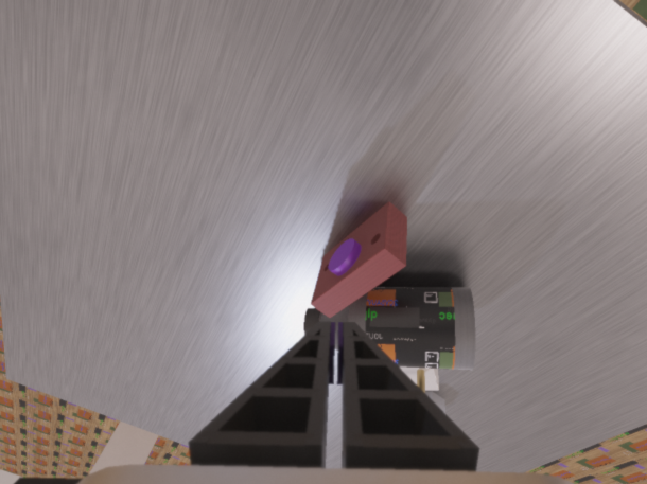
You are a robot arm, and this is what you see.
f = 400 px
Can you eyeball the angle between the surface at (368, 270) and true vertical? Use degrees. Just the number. 90
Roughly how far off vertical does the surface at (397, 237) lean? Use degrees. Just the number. 0
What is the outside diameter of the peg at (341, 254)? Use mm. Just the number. 30
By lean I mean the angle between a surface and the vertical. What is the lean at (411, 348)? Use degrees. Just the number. 72
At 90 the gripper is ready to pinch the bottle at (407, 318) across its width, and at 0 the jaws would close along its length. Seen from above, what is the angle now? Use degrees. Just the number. 9
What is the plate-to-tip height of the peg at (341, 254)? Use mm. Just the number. 7
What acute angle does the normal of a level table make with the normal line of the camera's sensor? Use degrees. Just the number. 39
